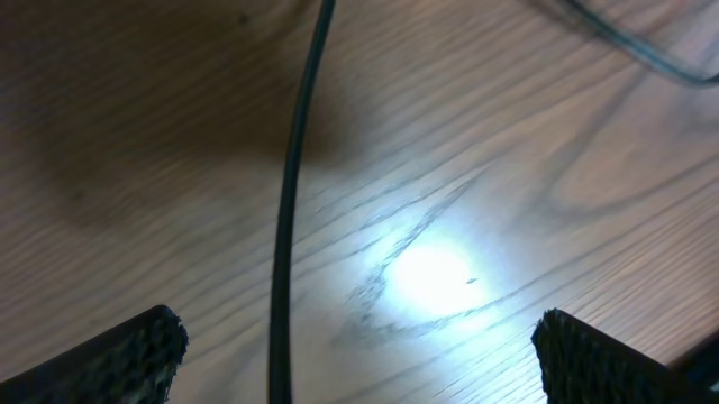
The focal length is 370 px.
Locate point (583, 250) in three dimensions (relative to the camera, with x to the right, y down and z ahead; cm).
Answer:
(12.4, 2.7, 20.3)

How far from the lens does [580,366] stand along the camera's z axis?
79 millimetres

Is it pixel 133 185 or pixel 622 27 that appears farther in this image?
pixel 622 27

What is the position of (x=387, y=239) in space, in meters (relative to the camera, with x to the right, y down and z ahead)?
(0.012, 0.018, 0.173)

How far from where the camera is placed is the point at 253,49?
14.0 cm

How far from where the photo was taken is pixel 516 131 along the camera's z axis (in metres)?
0.174

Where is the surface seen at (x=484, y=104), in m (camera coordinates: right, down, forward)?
(0.056, -0.045, 0.167)

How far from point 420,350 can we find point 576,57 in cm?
16.6

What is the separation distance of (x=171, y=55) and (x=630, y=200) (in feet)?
0.775

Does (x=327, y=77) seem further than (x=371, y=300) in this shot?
No

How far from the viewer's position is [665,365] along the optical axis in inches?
9.51

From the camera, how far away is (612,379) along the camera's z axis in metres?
0.070

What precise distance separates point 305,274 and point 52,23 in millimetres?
131

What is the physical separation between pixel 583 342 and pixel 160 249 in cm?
15.0

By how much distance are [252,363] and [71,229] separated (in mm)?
96

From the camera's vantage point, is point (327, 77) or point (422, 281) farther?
point (422, 281)

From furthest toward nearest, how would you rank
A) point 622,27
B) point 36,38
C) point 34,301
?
point 622,27 > point 34,301 > point 36,38

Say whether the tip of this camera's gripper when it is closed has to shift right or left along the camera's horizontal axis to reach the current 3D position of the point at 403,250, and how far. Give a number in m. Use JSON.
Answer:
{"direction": "right", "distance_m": 0.021}

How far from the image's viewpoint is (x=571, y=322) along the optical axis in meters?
0.084

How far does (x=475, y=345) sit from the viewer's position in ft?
0.661

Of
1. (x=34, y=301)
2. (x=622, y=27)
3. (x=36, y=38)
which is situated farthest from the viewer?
(x=622, y=27)

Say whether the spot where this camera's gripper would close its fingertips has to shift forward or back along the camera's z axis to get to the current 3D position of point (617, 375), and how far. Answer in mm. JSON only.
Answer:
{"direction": "back", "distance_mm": 27}

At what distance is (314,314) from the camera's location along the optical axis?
0.174 m

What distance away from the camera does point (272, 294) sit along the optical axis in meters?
0.165

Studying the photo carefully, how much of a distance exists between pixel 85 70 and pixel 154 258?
75 millimetres

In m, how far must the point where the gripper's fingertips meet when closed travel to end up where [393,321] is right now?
0.096

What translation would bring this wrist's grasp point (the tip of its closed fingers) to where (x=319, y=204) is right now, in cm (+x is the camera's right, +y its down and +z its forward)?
(-1.8, -3.2, 6.6)
